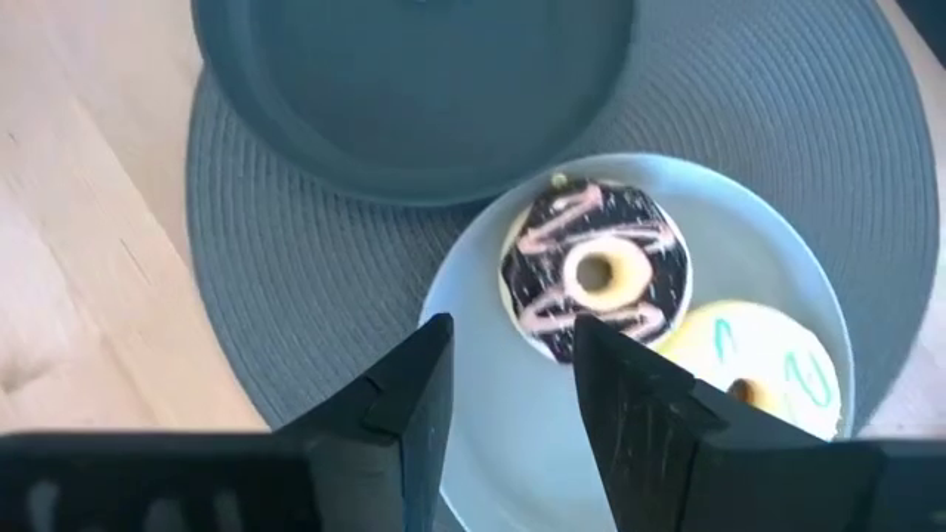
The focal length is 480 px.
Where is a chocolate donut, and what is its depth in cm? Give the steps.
Location: (593, 226)
Opposite edges: (525, 212), (664, 335)
Span in pixels = sqrt((664 - 525)^2 + (335 - 212)^2) = 186 px
Actual span ≈ 7.7 cm
Distance = focal length * actual span / span in pixels = 480 * 7.7 / 186 = 19.9 cm
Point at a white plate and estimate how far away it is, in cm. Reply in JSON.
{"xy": [521, 485], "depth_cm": 21.8}
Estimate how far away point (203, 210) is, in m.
0.23
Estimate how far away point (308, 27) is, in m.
0.23
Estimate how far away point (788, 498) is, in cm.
4.4
